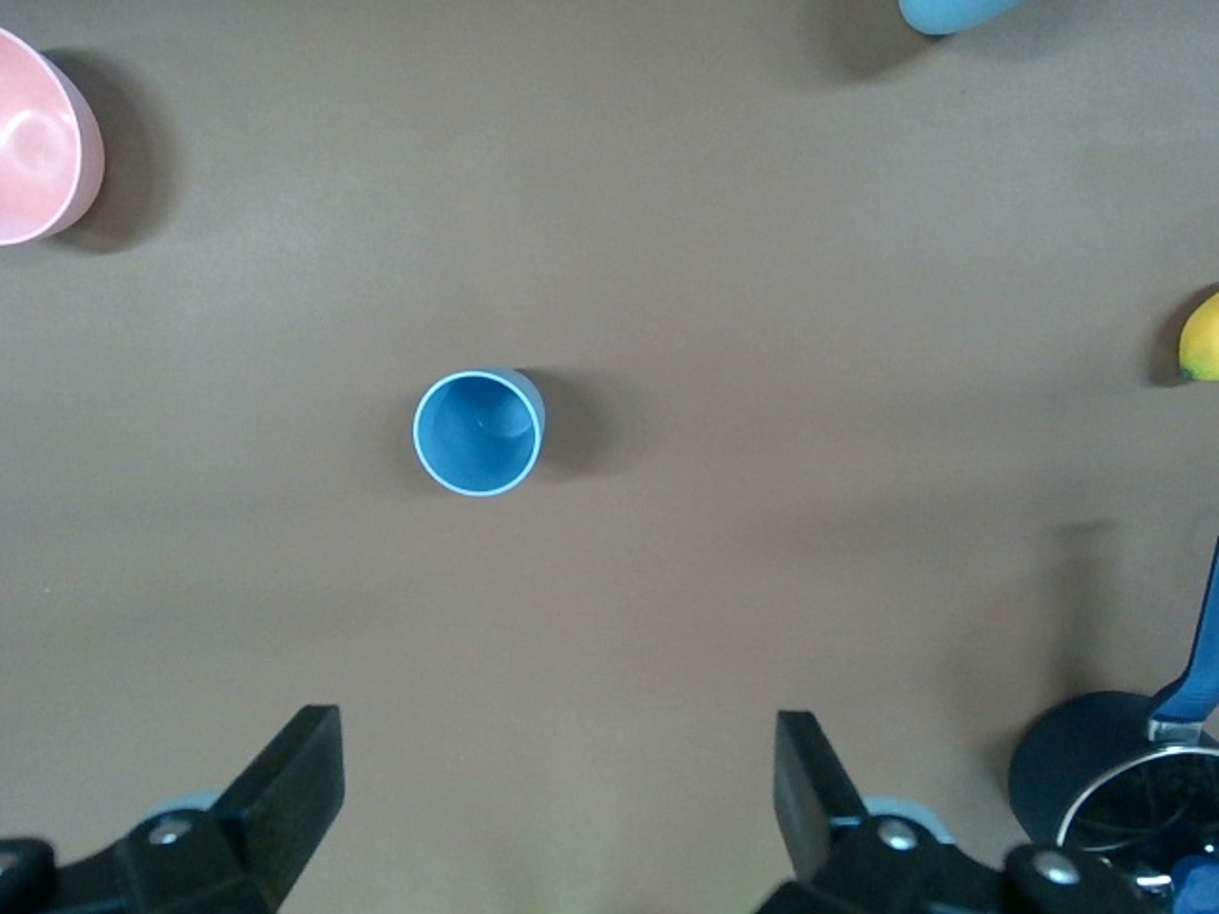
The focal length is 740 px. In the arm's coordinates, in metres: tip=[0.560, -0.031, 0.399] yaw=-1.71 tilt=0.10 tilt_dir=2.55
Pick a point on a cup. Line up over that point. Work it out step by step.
Cup: pixel (480, 419)
Where the gripper would land: (619, 428)
Error right in the image ≈ -0.105 m
Error up in the image ≈ 0.007 m
Image right, in the arm's axes = (cos(yaw), sin(yaw)) = (cos(-1.71), sin(-1.71)) = (-0.139, -0.990)
Image up, in the arm's axes = (-sin(yaw), cos(yaw)) = (0.990, -0.139)
Move = error right × image right + error up × image up = -0.105 × (-0.139, -0.990) + 0.007 × (0.990, -0.139) = (0.022, 0.103) m
New position = tip + move = (0.560, -0.031) + (0.022, 0.103) = (0.582, 0.072) m
Distance to move = √(0.022² + 0.103²) = 0.105 m
Lined up to begin with (within 0.02 m)? 0.105 ≥ 0.02, so no
